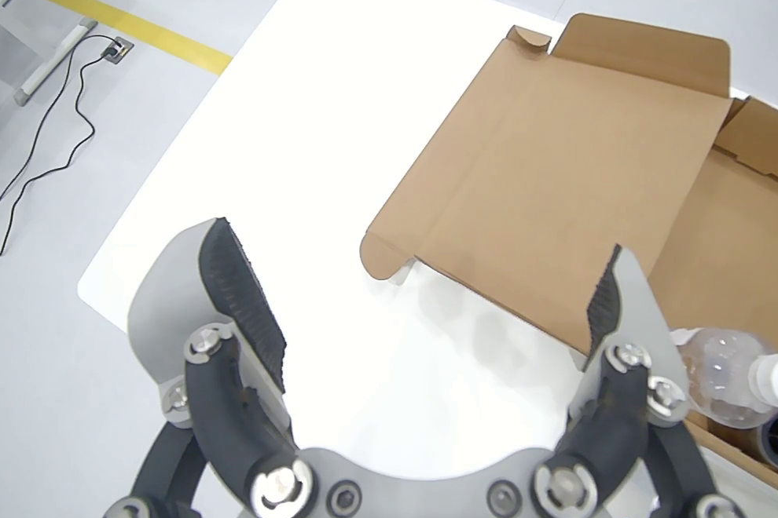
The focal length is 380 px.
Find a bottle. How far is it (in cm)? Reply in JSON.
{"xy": [741, 382], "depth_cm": 22.3}
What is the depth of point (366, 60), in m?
0.498
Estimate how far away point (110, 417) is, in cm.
112.5
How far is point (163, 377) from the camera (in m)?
0.089
